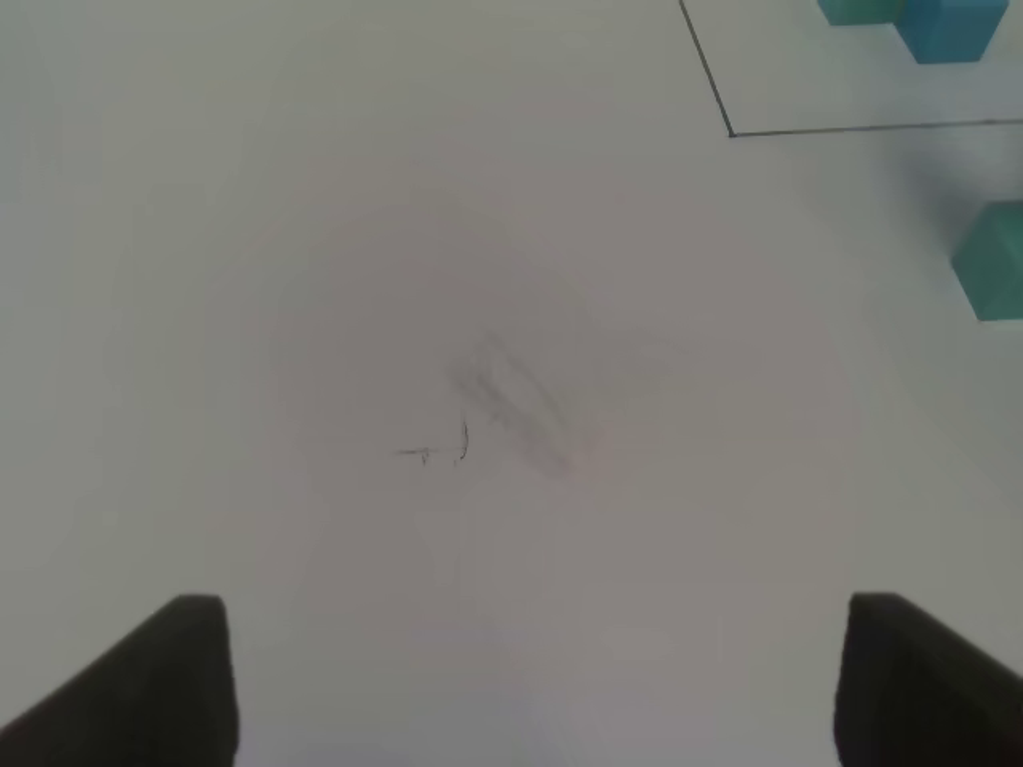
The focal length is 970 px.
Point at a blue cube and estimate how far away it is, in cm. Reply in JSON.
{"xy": [943, 31], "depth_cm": 59.1}
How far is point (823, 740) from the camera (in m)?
0.36
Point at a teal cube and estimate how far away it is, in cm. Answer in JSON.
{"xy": [988, 256], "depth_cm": 48.4}
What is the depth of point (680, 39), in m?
0.60
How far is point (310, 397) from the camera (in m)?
0.43
